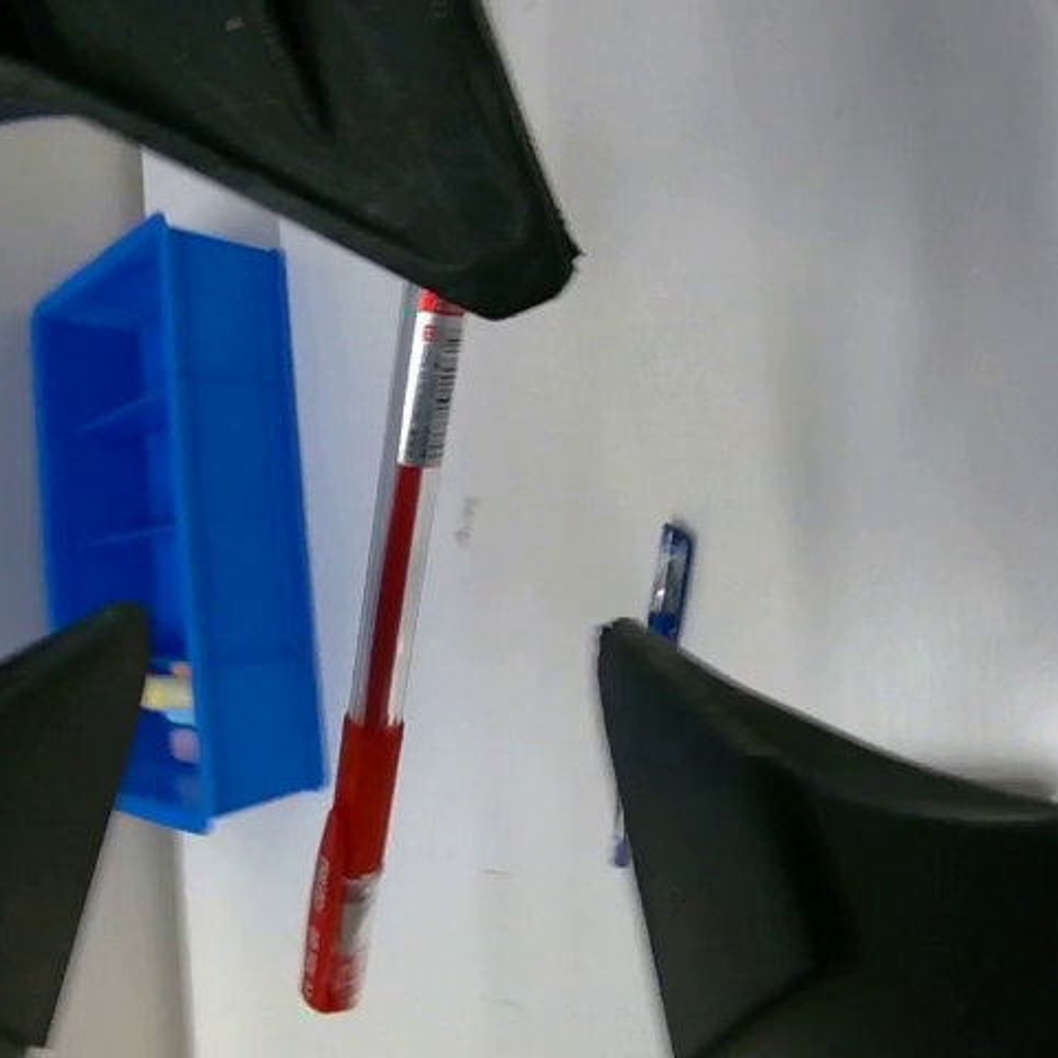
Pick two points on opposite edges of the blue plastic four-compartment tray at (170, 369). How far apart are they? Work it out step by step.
True span ≈ 34.2 cm
Edge pixels: (148, 222), (198, 832)
Span in the image = √((198 − 148)² + (832 − 222)²) = 612 px
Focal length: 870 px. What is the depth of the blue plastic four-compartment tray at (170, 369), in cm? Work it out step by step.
Distance = focal length × true span ÷ span in the image = 870 × 34.2 ÷ 612 = 48.6 cm
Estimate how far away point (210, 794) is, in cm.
46.2
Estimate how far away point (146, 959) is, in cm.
64.7
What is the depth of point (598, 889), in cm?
38.5
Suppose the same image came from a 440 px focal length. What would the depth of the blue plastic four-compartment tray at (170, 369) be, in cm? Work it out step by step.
Distance = focal length × true span ÷ span in the image = 440 × 34.2 ÷ 612 = 24.6 cm
